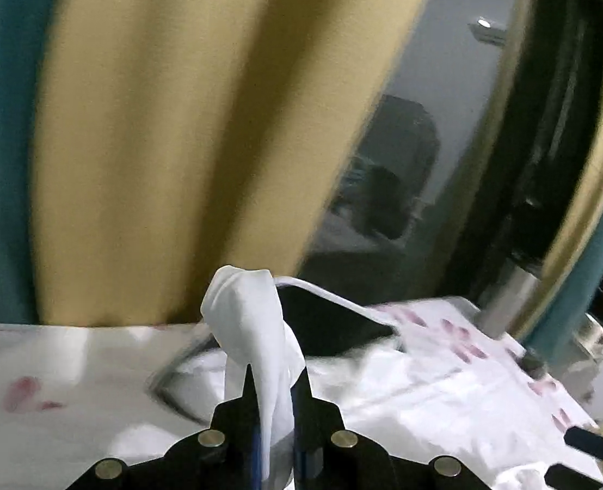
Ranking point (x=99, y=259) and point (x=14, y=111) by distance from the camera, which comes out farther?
Point (x=99, y=259).

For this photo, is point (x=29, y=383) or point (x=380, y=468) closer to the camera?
Point (x=380, y=468).

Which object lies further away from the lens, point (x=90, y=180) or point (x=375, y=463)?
Point (x=90, y=180).

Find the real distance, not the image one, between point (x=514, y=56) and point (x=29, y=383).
1.362 m.

